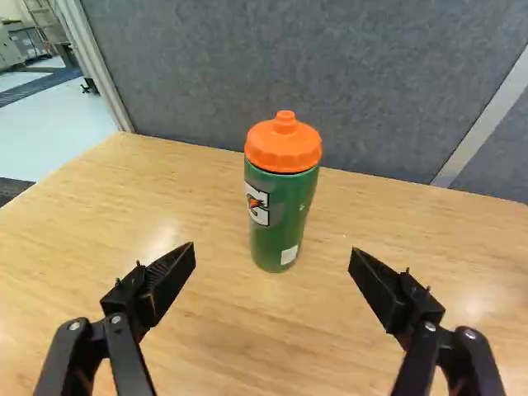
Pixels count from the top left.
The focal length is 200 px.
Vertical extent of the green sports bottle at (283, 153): 21.7 centimeters
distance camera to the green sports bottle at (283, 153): 15.8 centimeters
